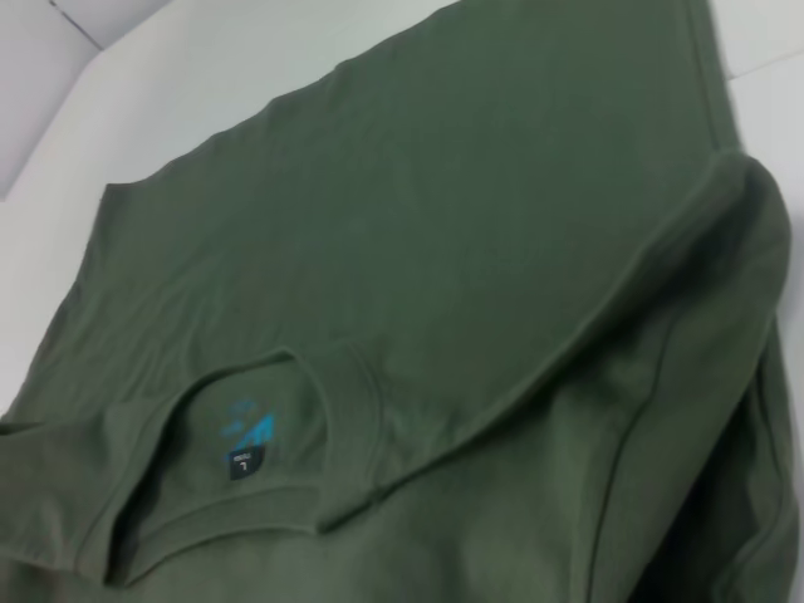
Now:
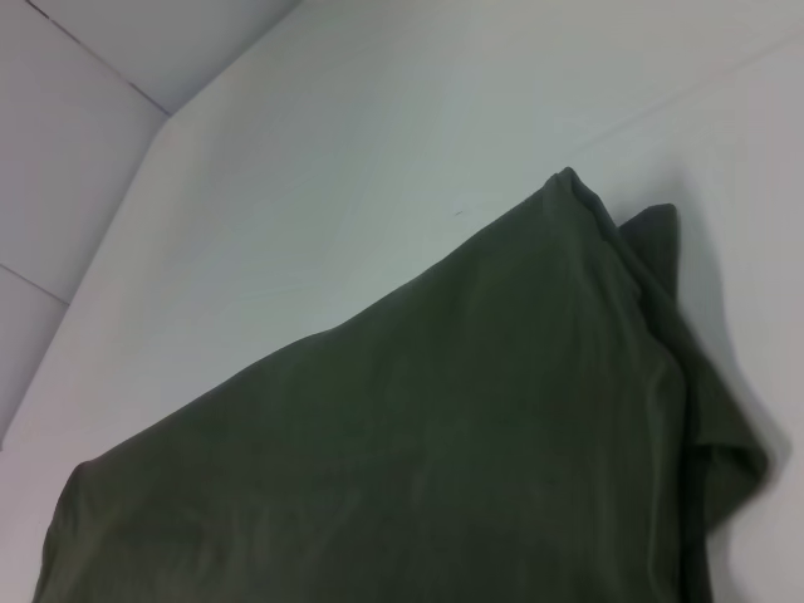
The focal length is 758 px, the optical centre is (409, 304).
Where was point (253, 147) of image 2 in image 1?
[200, 92]
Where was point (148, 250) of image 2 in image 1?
[68, 199]
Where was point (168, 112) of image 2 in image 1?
[101, 46]
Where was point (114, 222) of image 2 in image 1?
[31, 164]
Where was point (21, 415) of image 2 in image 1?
out of view
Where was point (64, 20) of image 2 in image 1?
out of view
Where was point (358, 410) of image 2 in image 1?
[325, 422]
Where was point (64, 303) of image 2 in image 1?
out of view
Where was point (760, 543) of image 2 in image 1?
out of view
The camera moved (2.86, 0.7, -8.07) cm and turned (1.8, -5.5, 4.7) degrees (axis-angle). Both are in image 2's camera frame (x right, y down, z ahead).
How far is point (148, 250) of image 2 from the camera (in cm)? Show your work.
Same point in image 1: (68, 199)
Lens distortion: small
With the camera's turn undone = (68, 199) rotated by (-1.8, 5.5, -4.7) degrees = (147, 251)
Parallax in x = 147 - 148 = -1 px, too small to triangulate
Estimated depth ≈ 90.8 cm
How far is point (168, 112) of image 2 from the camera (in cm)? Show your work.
Same point in image 1: (101, 46)
Lens distortion: small
With the camera's turn undone = (101, 46) rotated by (-1.8, 5.5, -4.7) degrees = (167, 103)
Parallax in y = 103 - 112 = -9 px, too small to triangulate
Estimated depth ≈ 121.8 cm
